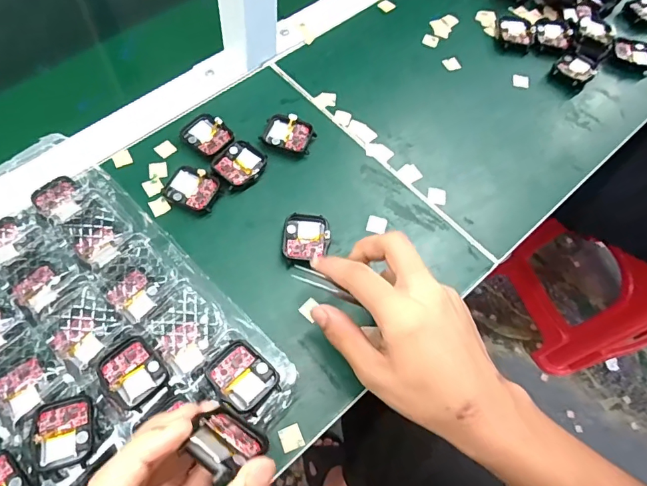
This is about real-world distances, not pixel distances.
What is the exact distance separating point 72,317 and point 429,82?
0.399 meters

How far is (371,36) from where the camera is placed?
1.660ft

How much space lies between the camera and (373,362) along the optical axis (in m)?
0.289

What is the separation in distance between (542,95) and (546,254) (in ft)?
2.974

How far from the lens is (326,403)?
32.1 centimetres

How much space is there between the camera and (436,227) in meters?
0.396

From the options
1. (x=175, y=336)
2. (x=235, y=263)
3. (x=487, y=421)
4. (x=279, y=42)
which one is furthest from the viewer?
(x=279, y=42)

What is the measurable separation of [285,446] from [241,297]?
0.115 m

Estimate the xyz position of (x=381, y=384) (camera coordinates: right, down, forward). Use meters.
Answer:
(0.037, 0.091, 0.287)

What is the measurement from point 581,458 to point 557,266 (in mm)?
1093

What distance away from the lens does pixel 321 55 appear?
0.484 metres

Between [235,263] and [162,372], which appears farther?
[235,263]

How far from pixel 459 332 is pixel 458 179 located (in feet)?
0.601

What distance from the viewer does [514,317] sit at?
1.172 metres

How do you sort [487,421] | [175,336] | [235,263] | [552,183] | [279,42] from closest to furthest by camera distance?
[487,421]
[175,336]
[235,263]
[552,183]
[279,42]

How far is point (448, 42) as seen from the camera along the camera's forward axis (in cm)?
50.4

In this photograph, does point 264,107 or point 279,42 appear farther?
point 279,42

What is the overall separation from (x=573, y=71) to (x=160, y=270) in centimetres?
46.0

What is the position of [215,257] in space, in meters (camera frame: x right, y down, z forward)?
(-0.090, 0.012, 0.365)

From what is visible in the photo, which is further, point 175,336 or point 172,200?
point 172,200

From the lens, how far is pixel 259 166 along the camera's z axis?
401mm

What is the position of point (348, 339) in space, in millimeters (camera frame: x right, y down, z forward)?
(16, 65, 299)

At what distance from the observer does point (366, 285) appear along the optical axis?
0.288 metres
